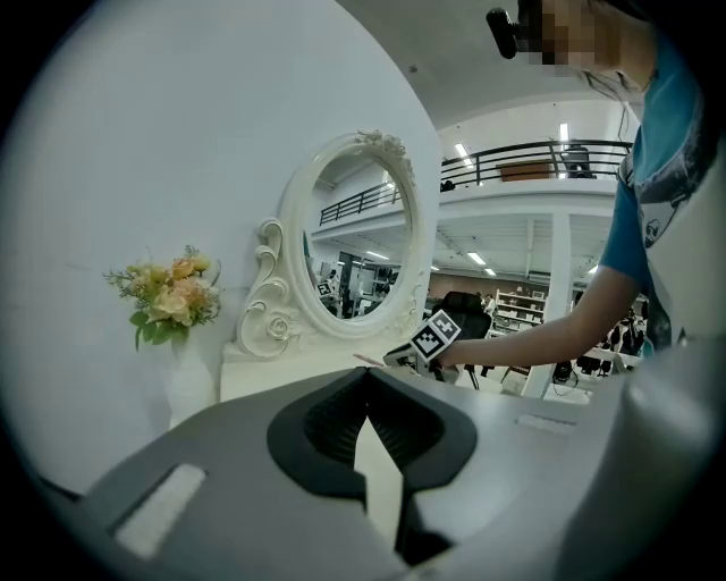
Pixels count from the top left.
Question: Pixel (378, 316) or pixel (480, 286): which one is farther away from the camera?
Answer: pixel (480, 286)

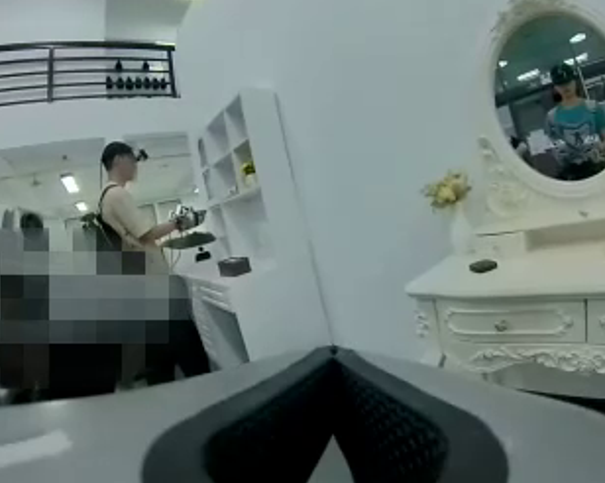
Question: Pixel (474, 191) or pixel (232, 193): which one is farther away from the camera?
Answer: pixel (232, 193)

